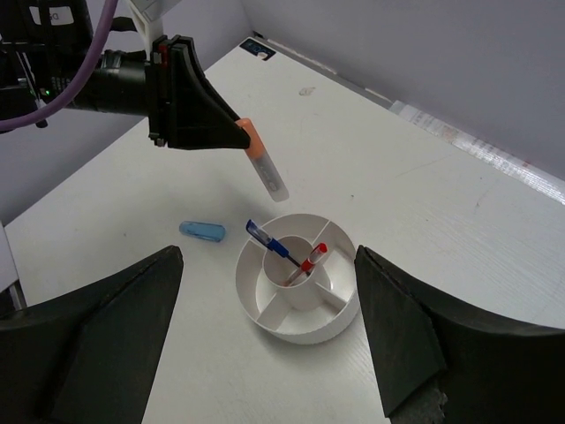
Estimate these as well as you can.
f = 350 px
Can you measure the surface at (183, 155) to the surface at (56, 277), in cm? 32.1 cm.
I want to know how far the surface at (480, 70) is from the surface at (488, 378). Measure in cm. 51.0 cm.
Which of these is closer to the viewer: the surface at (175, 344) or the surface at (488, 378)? The surface at (488, 378).
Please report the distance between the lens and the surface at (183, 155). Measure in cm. 68.8 cm.
